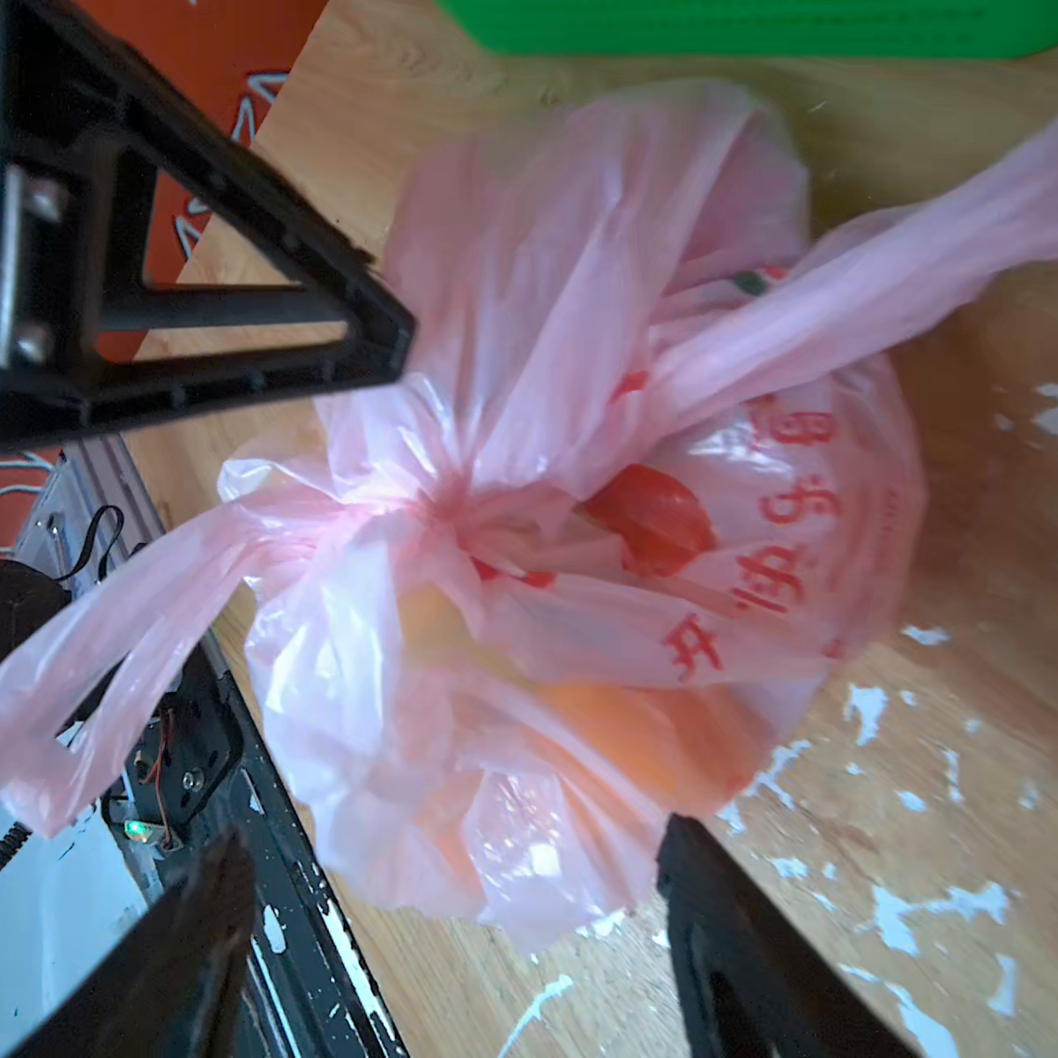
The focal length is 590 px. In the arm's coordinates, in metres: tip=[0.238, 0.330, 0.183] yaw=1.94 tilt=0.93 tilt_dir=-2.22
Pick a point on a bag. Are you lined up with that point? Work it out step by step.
Bag: at (652, 368)
Going straight down, the gripper lands at: (580, 806)
Gap right in the picture ≈ 0.026 m
Gap up in the picture ≈ 0.094 m
Picture right, in the arm's axes = (cos(yaw), sin(yaw)) = (cos(1.94), sin(1.94)) = (-0.361, 0.933)
Picture up, in the arm's axes = (-sin(yaw), cos(yaw)) = (-0.933, -0.361)
Move = gap right × picture right + gap up × picture up = 0.026 × (-0.361, 0.933) + 0.094 × (-0.933, -0.361) = (-0.097, -0.010) m
New position = tip + move = (0.238, 0.330) + (-0.097, -0.010) = (0.141, 0.320) m
Length of the move = √((-0.097)² + (-0.010)²) = 0.098 m
Lined up (within 0.02 m)? 0.098 ≥ 0.02, so no
